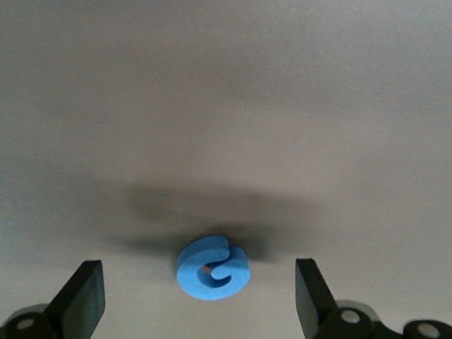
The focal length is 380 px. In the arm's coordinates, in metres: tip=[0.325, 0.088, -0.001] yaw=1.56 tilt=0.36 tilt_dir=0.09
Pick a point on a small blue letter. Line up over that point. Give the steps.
Small blue letter: pixel (212, 267)
Where the gripper would land: (199, 268)
Gap right in the picture ≈ 0.005 m
Gap up in the picture ≈ -0.002 m
Picture right, in the arm's axes = (cos(yaw), sin(yaw)) = (cos(1.56), sin(1.56)) = (0.011, 1.000)
Picture up, in the arm's axes = (-sin(yaw), cos(yaw)) = (-1.000, 0.011)
Move = gap right · picture right + gap up · picture up = 0.005 · (0.011, 1.000) + (-0.002) · (-1.000, 0.011) = (0.002, 0.005) m
Target = tip + move = (0.325, 0.088) + (0.002, 0.005) = (0.327, 0.093) m
Length of the move = √(0.002² + 0.005²) = 0.005 m
Lined up already (within 0.02 m)? 0.005 < 0.02, so yes
